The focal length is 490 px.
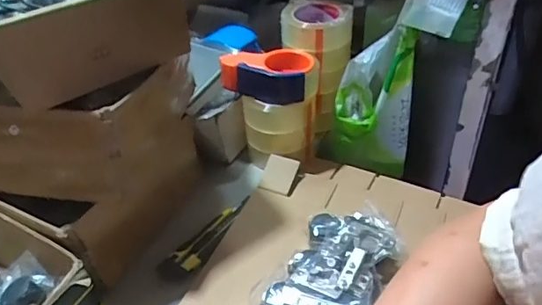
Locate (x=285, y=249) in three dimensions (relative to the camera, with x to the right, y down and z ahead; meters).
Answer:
(0.020, 0.131, 0.666)

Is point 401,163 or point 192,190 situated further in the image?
point 401,163

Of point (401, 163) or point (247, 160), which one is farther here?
point (401, 163)

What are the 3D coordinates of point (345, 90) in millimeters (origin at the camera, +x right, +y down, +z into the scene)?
(120, -100, 800)

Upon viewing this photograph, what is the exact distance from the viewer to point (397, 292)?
1.203 feet

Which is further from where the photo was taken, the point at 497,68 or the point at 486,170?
the point at 486,170

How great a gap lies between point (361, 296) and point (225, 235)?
0.218 meters

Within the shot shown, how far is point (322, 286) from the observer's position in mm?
561

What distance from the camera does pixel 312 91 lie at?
2.562 feet

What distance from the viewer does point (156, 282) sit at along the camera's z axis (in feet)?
2.147

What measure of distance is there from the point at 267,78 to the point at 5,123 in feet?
1.198

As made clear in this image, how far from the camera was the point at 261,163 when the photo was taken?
82.8 centimetres

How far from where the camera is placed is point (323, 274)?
1.883ft

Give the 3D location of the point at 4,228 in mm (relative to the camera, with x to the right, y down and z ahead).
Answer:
(-335, 96, 615)

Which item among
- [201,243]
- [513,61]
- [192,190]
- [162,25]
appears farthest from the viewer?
[513,61]

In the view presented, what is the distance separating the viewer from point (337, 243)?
23.97 inches

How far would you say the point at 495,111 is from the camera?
0.873 meters

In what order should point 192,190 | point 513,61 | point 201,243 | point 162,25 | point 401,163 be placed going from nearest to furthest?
point 162,25 < point 201,243 < point 192,190 < point 513,61 < point 401,163

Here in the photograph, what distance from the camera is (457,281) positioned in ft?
1.142

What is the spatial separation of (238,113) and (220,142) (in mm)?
57

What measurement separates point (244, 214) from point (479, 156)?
0.496m

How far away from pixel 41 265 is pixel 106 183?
142 mm

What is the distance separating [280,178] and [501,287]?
45.8 centimetres
